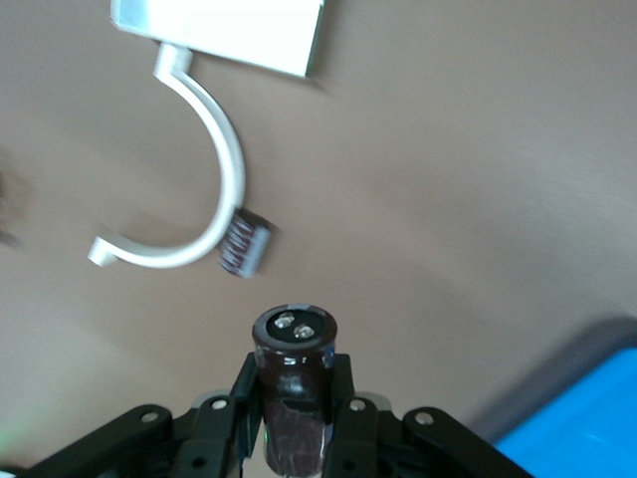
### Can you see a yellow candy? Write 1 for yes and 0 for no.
0

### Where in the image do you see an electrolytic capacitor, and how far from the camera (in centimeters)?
x=294, y=399, 13.0 cm

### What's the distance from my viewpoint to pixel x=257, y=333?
13.3 cm

